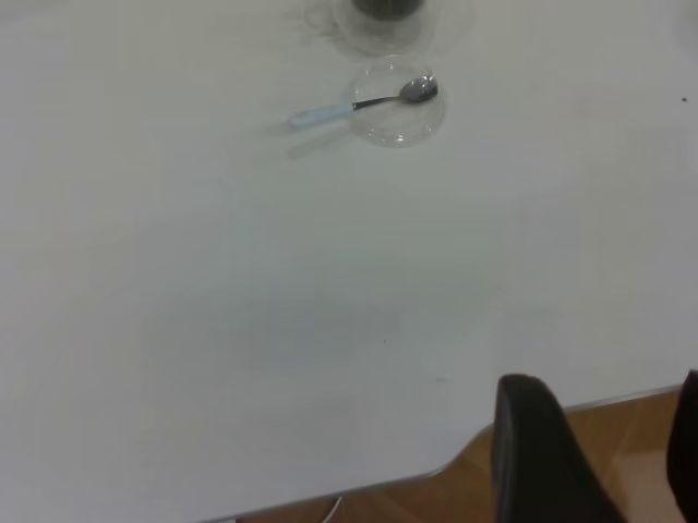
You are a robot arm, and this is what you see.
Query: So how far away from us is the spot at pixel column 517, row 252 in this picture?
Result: 0.515 m
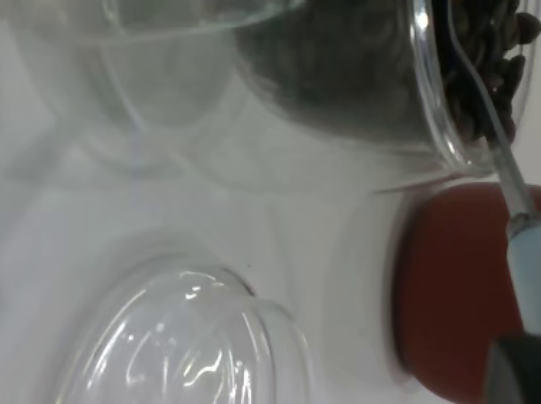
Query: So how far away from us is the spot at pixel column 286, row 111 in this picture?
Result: 0.175 m
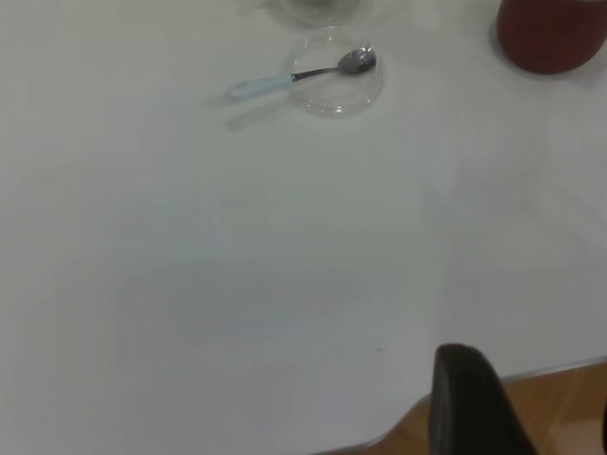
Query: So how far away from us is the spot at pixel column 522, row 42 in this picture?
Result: 0.567 m
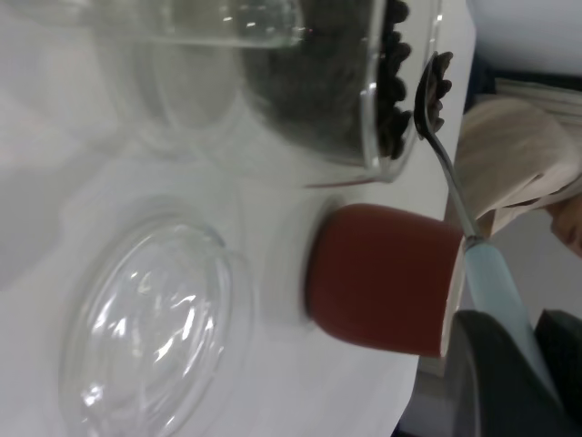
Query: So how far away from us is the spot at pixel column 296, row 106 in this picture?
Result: 0.157 m
